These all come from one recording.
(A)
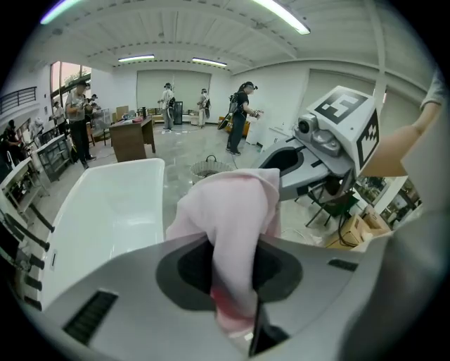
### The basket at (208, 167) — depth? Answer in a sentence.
The z-distance from the camera to the basket at (208, 167) is 128 centimetres.

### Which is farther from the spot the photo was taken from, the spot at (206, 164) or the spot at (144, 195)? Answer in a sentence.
Of the spot at (206, 164) and the spot at (144, 195), the one with the larger depth is the spot at (206, 164).

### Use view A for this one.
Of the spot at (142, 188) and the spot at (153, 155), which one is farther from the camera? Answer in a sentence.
Of the spot at (153, 155) and the spot at (142, 188), the more remote from the camera is the spot at (153, 155).

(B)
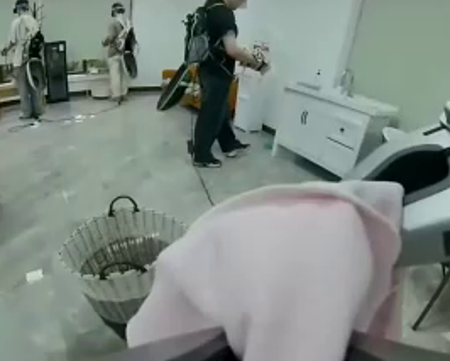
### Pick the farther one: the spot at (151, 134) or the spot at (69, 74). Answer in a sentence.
In terms of distance to the camera, between the spot at (151, 134) and the spot at (69, 74) the larger belongs to the spot at (69, 74).

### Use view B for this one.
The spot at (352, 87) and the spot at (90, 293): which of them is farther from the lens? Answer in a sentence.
Ranking the spot at (352, 87) and the spot at (90, 293) by depth, the farther comes out as the spot at (352, 87).

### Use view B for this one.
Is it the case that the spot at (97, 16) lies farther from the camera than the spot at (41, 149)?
yep

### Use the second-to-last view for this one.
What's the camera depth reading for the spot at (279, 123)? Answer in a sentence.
The distance between the lens and the spot at (279, 123) is 267 centimetres.

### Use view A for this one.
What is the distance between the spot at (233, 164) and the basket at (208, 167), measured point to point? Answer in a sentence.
From the spot at (233, 164) to the basket at (208, 167) it is 92 centimetres.

